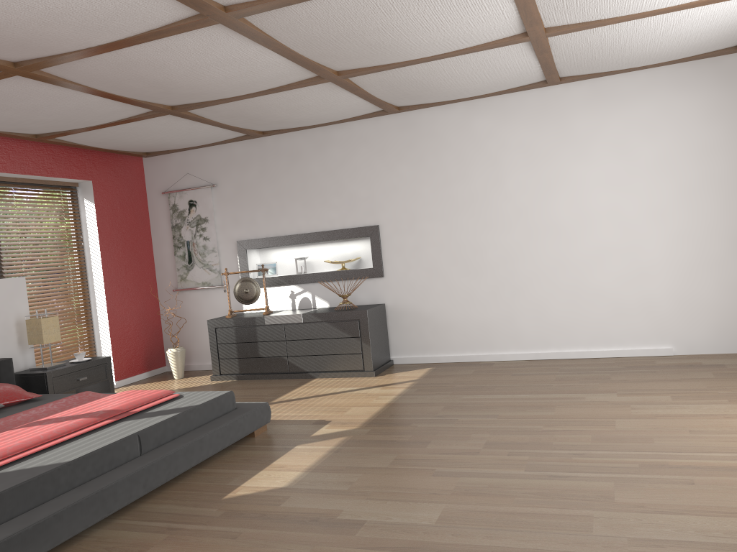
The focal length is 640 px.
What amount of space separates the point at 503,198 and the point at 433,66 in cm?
174

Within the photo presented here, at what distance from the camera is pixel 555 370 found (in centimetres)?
524

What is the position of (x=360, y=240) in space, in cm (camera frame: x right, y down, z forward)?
(-9, -37, 656)

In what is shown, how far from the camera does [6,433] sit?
3.36 m

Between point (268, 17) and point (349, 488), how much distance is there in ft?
7.89

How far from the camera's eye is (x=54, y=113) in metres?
4.53

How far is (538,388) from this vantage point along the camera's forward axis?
469cm

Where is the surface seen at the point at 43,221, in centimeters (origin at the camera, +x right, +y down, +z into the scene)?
(-305, -51, 599)

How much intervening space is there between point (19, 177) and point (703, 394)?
578 cm

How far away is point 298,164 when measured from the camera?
21.2ft

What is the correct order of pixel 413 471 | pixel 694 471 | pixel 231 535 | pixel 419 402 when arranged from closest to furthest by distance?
pixel 231 535 → pixel 694 471 → pixel 413 471 → pixel 419 402

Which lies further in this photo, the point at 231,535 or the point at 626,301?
the point at 626,301

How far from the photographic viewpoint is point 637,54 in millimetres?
4480

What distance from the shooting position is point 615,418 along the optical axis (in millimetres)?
3769

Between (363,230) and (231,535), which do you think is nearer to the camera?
(231,535)

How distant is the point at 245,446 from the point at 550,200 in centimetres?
338

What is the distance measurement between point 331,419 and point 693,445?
2239 millimetres

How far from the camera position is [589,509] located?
2583 millimetres

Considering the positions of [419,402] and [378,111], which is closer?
[419,402]

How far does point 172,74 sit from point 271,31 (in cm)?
80

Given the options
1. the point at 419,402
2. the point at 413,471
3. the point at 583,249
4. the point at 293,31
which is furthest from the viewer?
the point at 583,249

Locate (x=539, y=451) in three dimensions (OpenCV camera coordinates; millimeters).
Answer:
(895, 917, 3341)

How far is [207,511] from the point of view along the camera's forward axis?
117 inches
